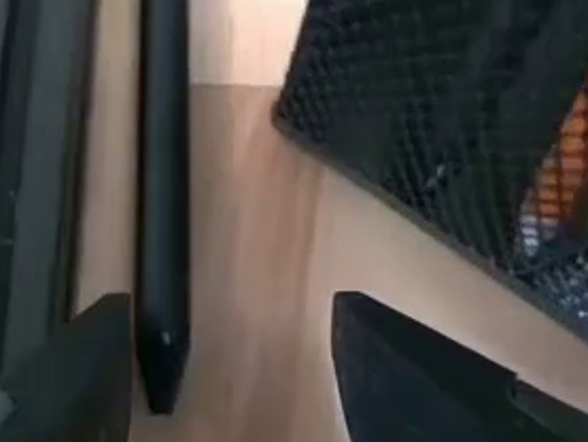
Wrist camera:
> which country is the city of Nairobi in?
Kenya
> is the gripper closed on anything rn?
doesn't look like it, jaws are open
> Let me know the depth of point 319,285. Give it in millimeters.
128
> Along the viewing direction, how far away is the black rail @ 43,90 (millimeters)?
117
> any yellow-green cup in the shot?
no
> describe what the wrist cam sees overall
A close-up, slightly blurry view of a light wood-look surface with two dark gripper fingers at the bottom. A black stick with a tapered end runs down the left-centre, next to a dark grey bar at the left edge. A black mesh object with something orange showing through it is at the upper right.
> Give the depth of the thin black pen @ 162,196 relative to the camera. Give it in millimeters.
122
